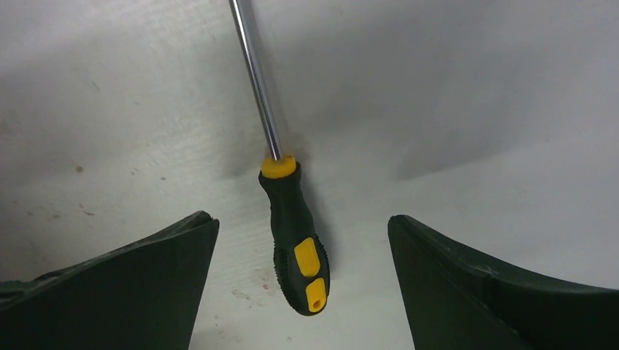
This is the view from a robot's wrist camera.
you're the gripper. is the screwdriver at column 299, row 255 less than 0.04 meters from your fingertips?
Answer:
Yes
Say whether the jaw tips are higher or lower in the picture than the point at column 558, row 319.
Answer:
Higher
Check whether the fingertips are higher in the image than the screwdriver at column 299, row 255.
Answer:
Yes
